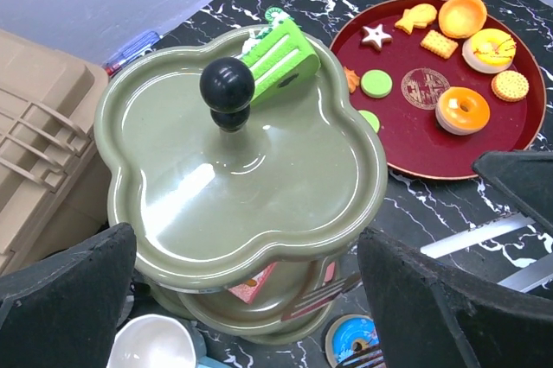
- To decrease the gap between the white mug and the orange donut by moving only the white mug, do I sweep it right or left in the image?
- right
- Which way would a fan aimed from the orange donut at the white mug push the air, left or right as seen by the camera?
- left
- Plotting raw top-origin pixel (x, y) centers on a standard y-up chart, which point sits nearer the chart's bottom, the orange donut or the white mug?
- the orange donut
